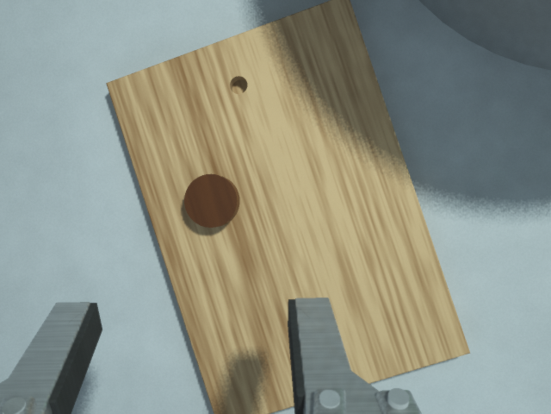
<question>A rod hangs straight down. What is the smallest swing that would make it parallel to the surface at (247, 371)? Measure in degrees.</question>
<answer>90</answer>
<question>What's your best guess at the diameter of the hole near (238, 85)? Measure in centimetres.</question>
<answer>0.7</answer>
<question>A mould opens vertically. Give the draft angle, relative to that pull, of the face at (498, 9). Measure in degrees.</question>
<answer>2</answer>
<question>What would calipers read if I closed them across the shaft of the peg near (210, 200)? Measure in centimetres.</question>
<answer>2.1</answer>
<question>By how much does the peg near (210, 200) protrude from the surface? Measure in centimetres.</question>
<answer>0.7</answer>
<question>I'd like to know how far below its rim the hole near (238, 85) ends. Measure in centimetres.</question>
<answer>0.6</answer>
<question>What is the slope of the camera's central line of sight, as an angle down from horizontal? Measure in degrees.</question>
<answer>85</answer>
